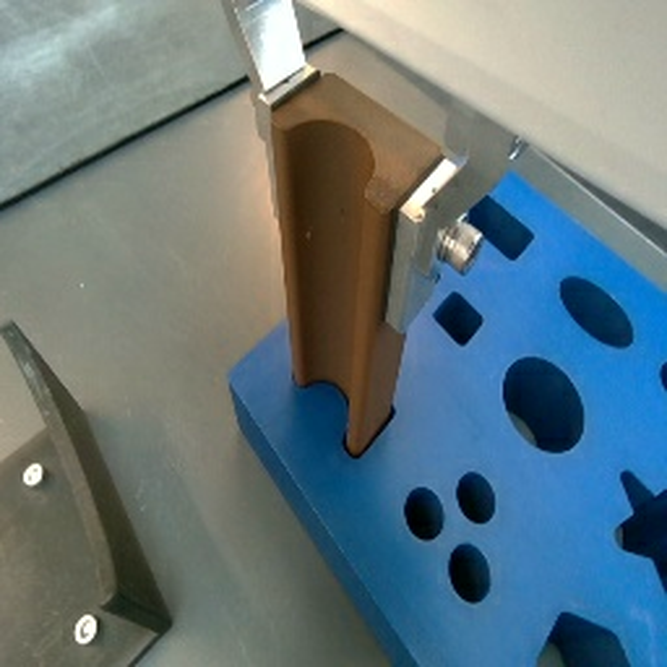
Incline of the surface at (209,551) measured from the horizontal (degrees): 0
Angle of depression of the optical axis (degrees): 55
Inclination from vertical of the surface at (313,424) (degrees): 90
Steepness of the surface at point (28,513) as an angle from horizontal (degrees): 3
